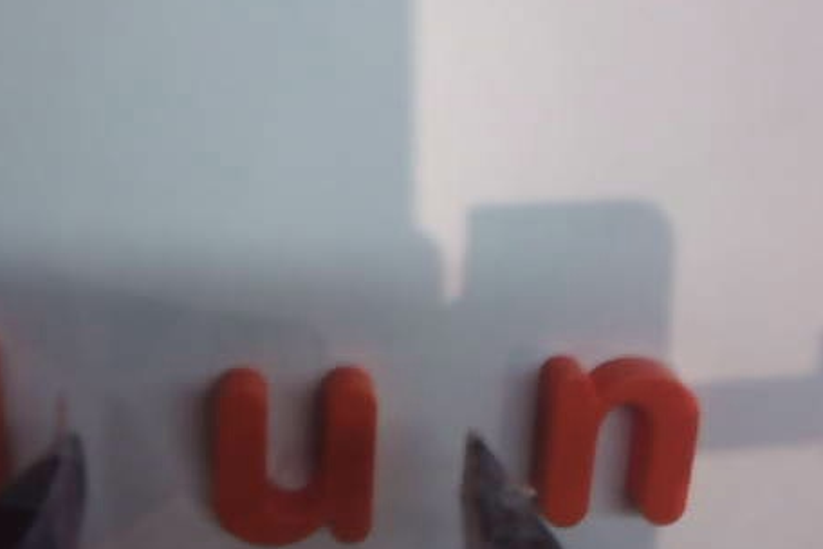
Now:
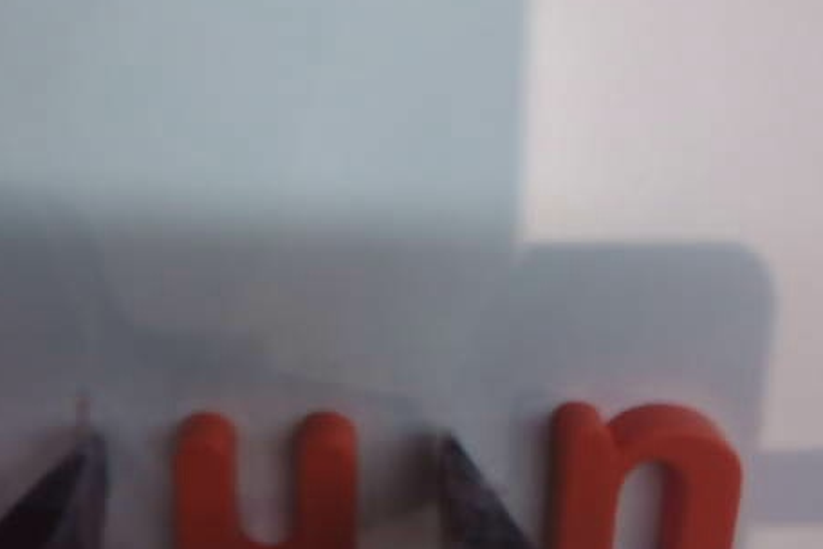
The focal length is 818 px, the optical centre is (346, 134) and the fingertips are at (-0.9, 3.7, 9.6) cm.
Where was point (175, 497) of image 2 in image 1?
[215, 446]
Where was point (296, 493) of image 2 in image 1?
[322, 444]
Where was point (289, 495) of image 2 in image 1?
[316, 445]
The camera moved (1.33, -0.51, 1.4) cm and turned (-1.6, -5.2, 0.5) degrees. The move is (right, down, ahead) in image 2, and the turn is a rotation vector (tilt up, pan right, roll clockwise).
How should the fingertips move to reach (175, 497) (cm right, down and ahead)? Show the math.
In image 1: (215, 446)
Lens distortion: small
Corrected for the turn = (215, 446) rotated by (1.6, 5.2, -0.5) degrees = (294, 418)
Shift in x = 294 - 175 = 119 px
Pixels from centre = 294 - 346 = -52 px
Depth = (focal length × move right - pixels from centre × move ahead) / shift = (818 × 1.33 - (-52) × 1.4) / 119 = (1087.94 - (-72.8)) / 119 = 1160.74 / 119 = 9.8 cm
Right of the camera = (x - centre x) × depth / focal length = (175 - 346) × 9.8 / 818 = -2.0 cm
Down from the camera = (y - centre y) × depth / focal length = (497 - 134) × 9.8 / 818 = 4.3 cm
From the fingertips = (right, down, depth) - fingertips = (-2.0, 4.3, 9.8) - (-0.9, 3.7, 9.6) = (-1.1, 0.6, 0.2) cm
Would closing now pinch that exact spot? yes
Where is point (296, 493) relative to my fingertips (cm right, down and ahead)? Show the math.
In image 1: (322, 444)
Lens distortion: small
Corrected for the turn = (322, 444) rotated by (1.6, 5.2, -0.5) degrees = (399, 418)
Shift in x = 399 - 296 = 103 px
Pixels from centre = 399 - 346 = 53 px
Depth = (focal length × move right - pixels from centre × move ahead) / shift = (818 × 1.33 - 53 × 1.4) / 103 = (1087.94 - 74.2) / 103 = 1013.74 / 103 = 9.8 cm
Right of the camera = (x - centre x) × depth / focal length = (296 - 346) × 9.8 / 818 = -0.6 cm
Down from the camera = (y - centre y) × depth / focal length = (493 - 134) × 9.8 / 818 = 4.3 cm
From the fingertips = (right, down, depth) - fingertips = (-0.6, 4.3, 9.8) - (-0.9, 3.7, 9.6) = (0.3, 0.6, 0.2) cm
Would closing now pinch that exact spot? yes
